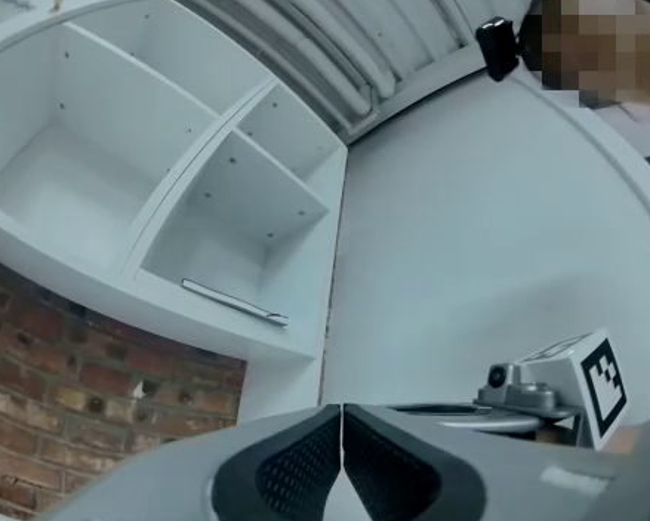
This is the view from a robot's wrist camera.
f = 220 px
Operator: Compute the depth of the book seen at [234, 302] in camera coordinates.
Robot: Approx. 27cm.
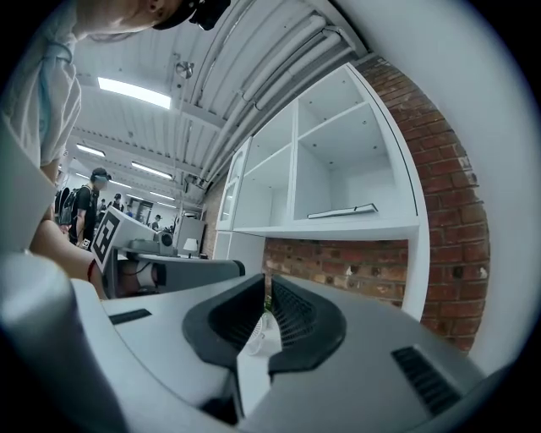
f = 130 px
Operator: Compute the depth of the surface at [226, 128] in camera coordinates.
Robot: Approx. 143cm.
